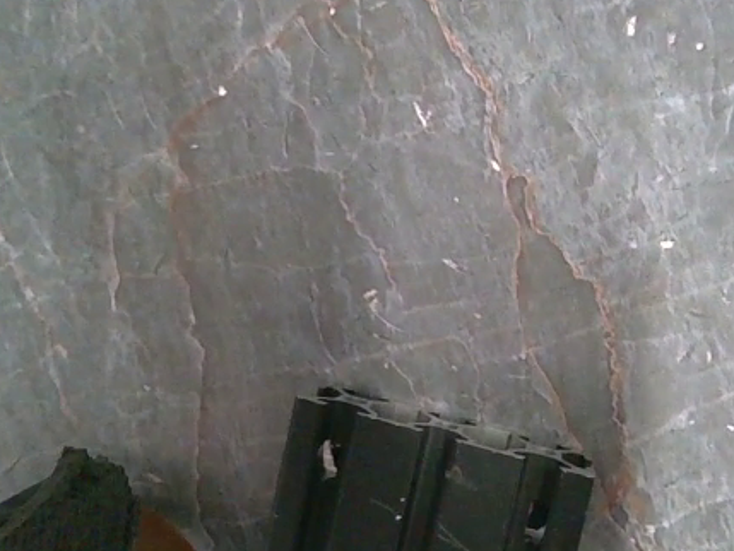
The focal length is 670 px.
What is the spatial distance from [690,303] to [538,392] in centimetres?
3.6

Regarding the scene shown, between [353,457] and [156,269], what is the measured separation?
69 millimetres

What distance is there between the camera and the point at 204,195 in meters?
0.160

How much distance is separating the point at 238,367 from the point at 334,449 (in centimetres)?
3.7

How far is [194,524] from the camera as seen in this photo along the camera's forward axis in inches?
6.76

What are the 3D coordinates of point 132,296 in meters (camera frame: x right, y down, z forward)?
(-0.057, 0.005, 0.169)

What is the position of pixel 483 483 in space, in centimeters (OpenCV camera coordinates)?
(2.2, 4.0, 12.5)

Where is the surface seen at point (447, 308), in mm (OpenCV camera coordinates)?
(18, 7, 145)

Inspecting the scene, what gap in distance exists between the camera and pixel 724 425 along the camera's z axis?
0.129 meters

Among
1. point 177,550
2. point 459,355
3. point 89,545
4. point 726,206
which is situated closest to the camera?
point 89,545

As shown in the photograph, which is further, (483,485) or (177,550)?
(177,550)

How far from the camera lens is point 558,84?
0.432ft

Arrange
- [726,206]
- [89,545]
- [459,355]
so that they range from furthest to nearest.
[459,355] → [726,206] → [89,545]

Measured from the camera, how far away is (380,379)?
0.151m

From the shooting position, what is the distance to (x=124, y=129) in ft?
0.540

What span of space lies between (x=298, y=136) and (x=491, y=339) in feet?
0.203

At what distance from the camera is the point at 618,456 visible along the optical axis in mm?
136

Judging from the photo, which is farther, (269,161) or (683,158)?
(269,161)

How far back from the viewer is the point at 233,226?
0.520 feet

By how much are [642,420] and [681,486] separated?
1.7 cm

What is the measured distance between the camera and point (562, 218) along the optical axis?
0.134m

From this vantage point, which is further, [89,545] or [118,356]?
[118,356]
